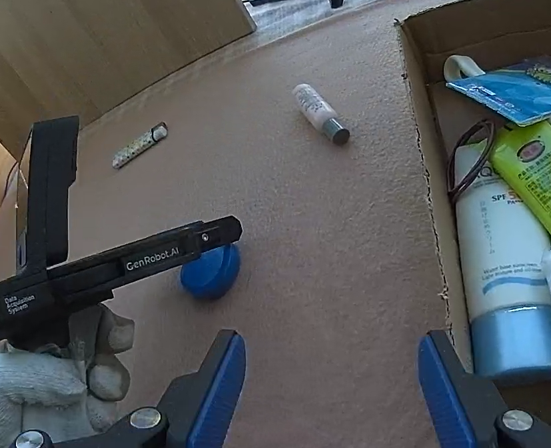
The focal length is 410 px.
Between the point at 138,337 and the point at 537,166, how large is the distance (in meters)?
0.311

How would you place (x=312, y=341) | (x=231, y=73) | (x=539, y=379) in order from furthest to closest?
(x=231, y=73), (x=312, y=341), (x=539, y=379)

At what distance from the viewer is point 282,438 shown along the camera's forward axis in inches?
8.60

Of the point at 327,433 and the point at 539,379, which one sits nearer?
the point at 539,379

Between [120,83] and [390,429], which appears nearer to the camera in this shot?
[390,429]

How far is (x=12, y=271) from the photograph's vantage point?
0.534 m

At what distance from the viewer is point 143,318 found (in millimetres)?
329

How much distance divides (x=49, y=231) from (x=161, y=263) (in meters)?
0.065

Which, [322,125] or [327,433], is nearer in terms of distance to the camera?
[327,433]

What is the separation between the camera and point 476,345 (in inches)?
6.25

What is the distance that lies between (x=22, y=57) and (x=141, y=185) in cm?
36.2

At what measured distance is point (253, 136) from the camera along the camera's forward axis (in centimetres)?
36.6

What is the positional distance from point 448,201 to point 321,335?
0.352 ft

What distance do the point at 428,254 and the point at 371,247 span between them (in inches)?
1.46

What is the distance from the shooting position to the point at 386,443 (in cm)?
18.8

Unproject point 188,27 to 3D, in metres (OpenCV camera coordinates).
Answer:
(-0.118, -0.253, 0.483)

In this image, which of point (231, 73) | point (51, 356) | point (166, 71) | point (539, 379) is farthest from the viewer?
point (166, 71)

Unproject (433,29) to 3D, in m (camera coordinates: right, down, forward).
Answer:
(0.105, -0.136, 0.246)

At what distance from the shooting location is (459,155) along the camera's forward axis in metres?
0.226

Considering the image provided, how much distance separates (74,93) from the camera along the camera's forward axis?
57.6cm

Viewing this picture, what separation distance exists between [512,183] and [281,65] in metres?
0.288

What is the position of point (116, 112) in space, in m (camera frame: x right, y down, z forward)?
(-0.245, -0.168, 0.580)

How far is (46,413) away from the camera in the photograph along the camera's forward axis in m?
0.183
